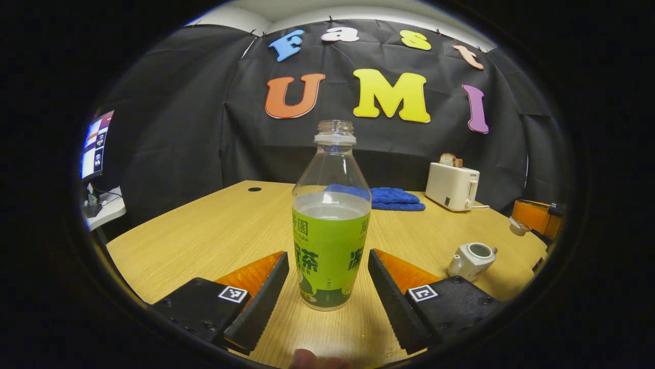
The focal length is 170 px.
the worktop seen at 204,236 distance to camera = 23.0 centimetres
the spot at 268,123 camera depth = 62.6 centimetres
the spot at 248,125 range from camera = 64.2 centimetres
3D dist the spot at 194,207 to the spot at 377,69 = 87.5 centimetres
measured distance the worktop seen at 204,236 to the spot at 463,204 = 65.0 centimetres
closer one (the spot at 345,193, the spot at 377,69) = the spot at 345,193
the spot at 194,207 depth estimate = 35.3 centimetres
